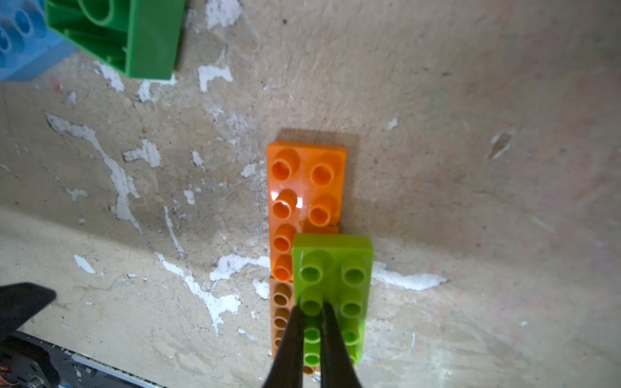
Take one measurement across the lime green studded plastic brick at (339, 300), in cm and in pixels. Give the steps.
Physical size ~ 3.0 cm
Edge pixels: (295, 300), (367, 300)
Apparent size = 367 - 295 = 72 px
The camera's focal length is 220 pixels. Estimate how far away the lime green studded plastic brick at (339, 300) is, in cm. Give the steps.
Depth = focal length * physical size / apparent size = 220 * 3.0 / 72 = 9.2 cm
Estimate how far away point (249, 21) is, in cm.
8.0
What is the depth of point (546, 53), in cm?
6.7
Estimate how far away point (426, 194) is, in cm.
9.0
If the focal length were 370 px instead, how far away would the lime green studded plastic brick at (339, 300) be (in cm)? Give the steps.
Depth = focal length * physical size / apparent size = 370 * 3.0 / 72 = 15.4 cm
